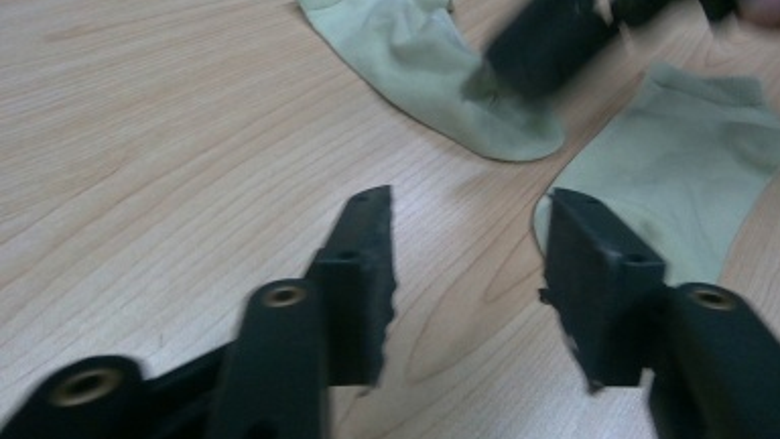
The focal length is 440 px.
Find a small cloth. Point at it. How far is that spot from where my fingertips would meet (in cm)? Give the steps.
Where the fingertips would meet: at (468, 239), depth ~ 11.4 cm
Small cloth: at (679, 163), depth ~ 21.9 cm
Forward = object depth - fingertip depth = 21.9 - 11.4 = 10.5 cm
Right of the fingertips ~ 11.4 cm
Down from the fingertips ~ -3.1 cm
Straight-line distance = sqrt(forward**2 + right**2 + down**2) = sqrt(10.5**2 + 11.4**2 + (-3.1)**2) = 15.8 cm
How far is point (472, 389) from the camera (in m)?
0.139
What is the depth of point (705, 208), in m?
0.204
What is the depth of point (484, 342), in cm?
14.9
